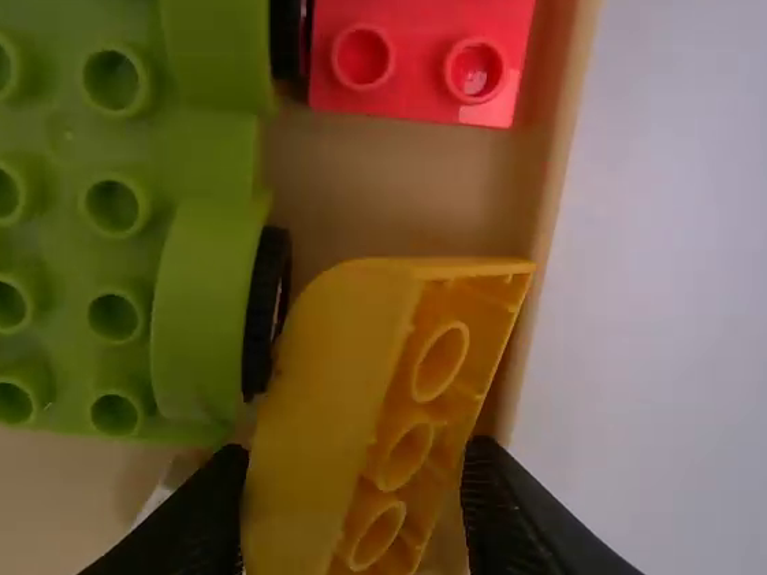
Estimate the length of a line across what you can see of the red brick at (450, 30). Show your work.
Physical span ≈ 3.0 cm
Endpoints: (314, 22), (528, 36)
Span in the image = √((528 − 314)² + (36 − 22)²) = 214 px
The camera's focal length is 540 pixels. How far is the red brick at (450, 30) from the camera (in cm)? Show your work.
Distance = focal length × physical span ÷ span in the image = 540 × 3.0 ÷ 214 = 7.6 cm
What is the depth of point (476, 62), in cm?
7.6
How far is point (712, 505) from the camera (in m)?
0.12
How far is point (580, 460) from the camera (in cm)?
11.1
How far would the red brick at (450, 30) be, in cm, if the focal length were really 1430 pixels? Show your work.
Distance = focal length × physical span ÷ span in the image = 1430 × 3.0 ÷ 214 = 20.0 cm
